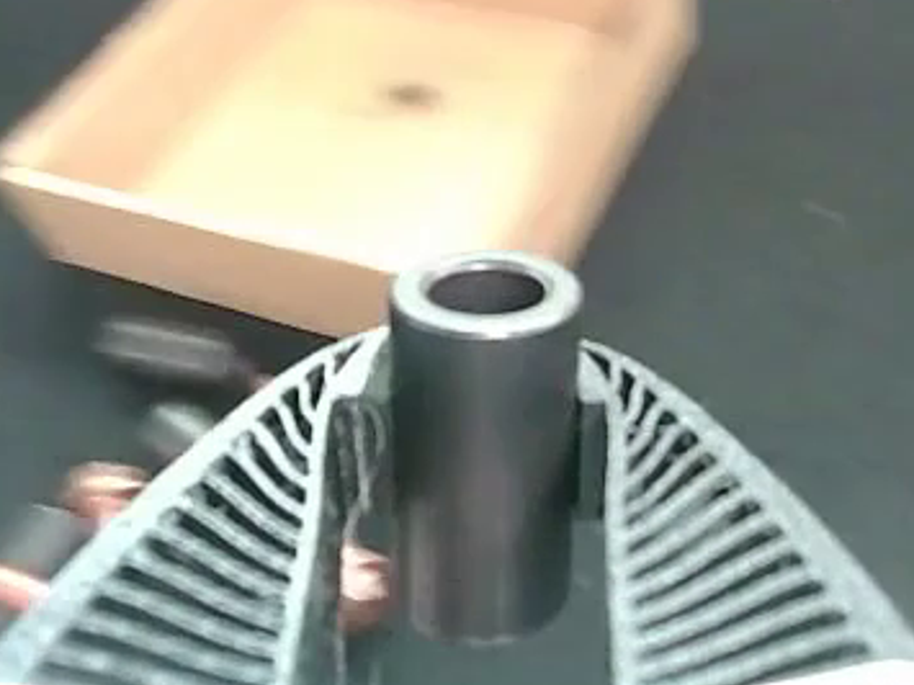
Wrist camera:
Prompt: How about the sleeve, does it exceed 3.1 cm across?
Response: nope

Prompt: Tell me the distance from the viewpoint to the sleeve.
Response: approximately 11.9 cm

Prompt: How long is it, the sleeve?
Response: approximately 4.2 cm

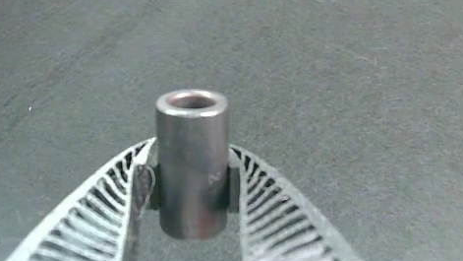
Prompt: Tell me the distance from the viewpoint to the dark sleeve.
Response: approximately 11.5 cm

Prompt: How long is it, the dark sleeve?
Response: approximately 4.1 cm

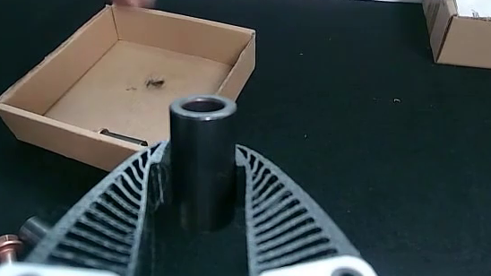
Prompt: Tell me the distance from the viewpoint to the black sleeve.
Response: approximately 11.5 cm

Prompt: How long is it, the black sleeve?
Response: approximately 4.1 cm

